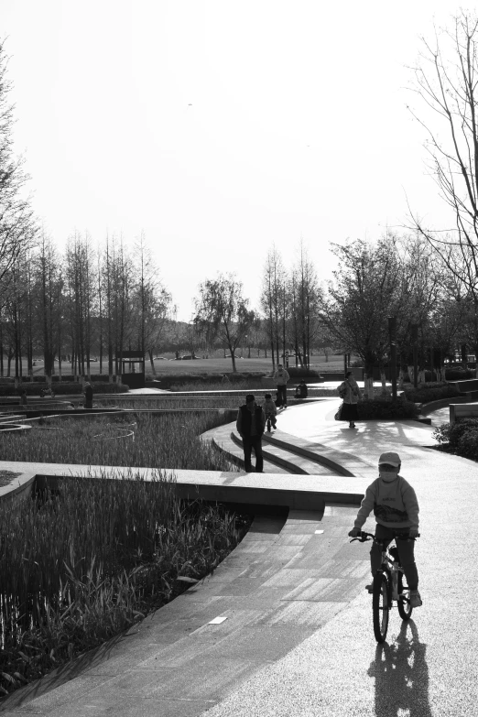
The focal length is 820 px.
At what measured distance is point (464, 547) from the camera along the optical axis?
26.7ft

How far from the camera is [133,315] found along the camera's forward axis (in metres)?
56.5

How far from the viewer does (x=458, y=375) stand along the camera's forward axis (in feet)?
165

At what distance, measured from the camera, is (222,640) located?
240 inches

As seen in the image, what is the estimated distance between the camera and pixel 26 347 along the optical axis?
60.6 metres

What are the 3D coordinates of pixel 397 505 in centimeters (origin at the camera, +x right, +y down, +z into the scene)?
(119, 110, 612)

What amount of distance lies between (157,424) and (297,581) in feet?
45.3

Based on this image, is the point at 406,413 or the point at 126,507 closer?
the point at 126,507

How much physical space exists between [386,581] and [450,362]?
71.3 meters

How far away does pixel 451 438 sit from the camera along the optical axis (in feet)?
54.7

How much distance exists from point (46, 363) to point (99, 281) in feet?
33.4

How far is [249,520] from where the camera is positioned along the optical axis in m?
10.8

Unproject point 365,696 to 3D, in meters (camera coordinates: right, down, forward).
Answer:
(0.75, 1.99, 4.81)

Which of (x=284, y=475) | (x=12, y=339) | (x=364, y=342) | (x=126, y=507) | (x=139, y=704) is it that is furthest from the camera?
(x=12, y=339)

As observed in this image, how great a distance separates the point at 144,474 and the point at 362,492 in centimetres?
291

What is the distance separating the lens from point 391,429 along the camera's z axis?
849 inches

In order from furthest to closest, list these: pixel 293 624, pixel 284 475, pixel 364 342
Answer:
pixel 364 342 → pixel 284 475 → pixel 293 624

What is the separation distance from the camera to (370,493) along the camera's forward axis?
6273 mm

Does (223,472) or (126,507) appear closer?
(126,507)

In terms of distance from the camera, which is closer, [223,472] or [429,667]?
[429,667]

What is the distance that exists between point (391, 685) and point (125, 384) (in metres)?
44.1

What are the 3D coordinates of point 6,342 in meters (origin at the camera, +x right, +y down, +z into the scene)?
(-15.27, -1.08, 53.84)

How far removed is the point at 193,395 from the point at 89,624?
107 ft
